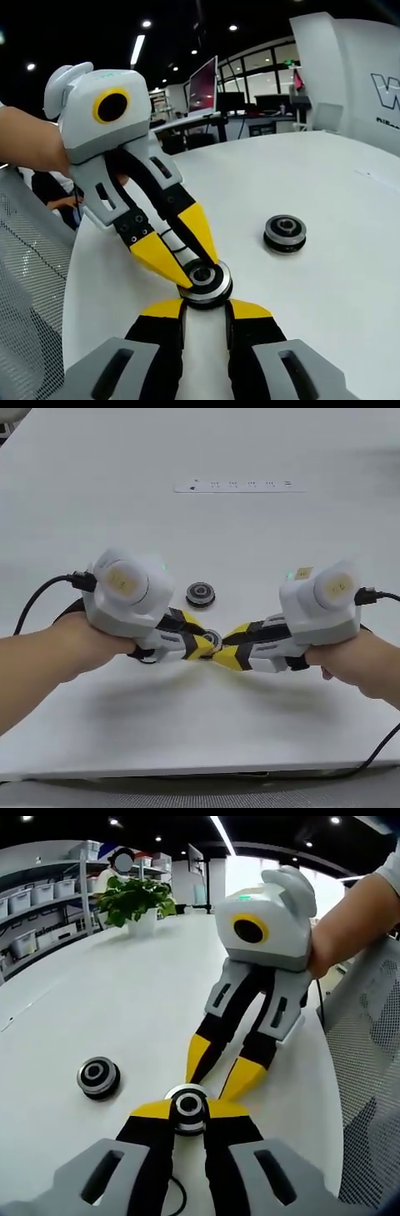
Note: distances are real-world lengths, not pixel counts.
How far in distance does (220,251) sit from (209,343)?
8.9 cm

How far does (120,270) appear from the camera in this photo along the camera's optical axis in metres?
0.160

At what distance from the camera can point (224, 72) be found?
3.894 meters

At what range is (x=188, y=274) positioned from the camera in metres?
0.123

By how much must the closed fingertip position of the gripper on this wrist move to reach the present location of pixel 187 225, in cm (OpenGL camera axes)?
(-1.7, 5.2, -0.6)

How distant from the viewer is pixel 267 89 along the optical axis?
3.079 metres

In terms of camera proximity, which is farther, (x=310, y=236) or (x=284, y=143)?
(x=284, y=143)

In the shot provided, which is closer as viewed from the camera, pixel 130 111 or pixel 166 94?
pixel 130 111

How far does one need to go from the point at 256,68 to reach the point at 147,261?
441.0 centimetres

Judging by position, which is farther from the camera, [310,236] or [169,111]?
[169,111]

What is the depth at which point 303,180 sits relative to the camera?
10.77 inches

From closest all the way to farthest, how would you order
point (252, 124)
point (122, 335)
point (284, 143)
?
point (122, 335)
point (284, 143)
point (252, 124)

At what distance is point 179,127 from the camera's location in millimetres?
600

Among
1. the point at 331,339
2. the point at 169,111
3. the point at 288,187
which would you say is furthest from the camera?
the point at 169,111

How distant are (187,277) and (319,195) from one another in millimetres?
229

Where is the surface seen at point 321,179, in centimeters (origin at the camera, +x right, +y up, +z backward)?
(22.4, 4.2, -26.8)

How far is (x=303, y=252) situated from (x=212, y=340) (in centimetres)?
11.4

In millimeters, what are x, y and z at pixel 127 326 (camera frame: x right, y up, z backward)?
(-58, -98, -105)

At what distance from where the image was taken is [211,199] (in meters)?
0.258

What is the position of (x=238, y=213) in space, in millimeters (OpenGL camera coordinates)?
(48, -17, -216)

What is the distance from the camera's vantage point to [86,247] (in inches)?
7.96

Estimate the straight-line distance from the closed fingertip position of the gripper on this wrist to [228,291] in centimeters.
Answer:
1.6

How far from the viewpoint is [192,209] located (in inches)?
5.19

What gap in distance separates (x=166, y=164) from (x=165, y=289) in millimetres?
106

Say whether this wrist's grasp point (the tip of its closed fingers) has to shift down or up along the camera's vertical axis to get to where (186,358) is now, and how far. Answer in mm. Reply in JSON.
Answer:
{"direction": "down", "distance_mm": 32}

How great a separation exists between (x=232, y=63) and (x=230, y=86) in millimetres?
693

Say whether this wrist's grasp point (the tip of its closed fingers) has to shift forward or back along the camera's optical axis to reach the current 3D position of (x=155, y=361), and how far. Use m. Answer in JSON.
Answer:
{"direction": "back", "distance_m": 0.078}
